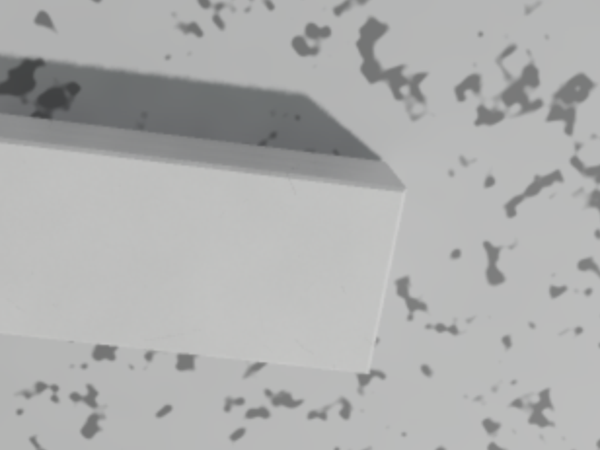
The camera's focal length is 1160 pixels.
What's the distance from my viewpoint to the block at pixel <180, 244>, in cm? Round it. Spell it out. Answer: twenty-three centimetres
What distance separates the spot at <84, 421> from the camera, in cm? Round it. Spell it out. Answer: twenty-seven centimetres
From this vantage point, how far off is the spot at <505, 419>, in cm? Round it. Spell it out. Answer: twenty-eight centimetres
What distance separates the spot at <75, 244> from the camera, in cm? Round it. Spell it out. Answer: twenty-three centimetres
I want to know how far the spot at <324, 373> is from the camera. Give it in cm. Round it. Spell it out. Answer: twenty-seven centimetres
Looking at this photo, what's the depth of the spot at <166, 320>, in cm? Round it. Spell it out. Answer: twenty-four centimetres
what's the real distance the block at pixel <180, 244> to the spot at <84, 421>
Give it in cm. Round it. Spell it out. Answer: six centimetres
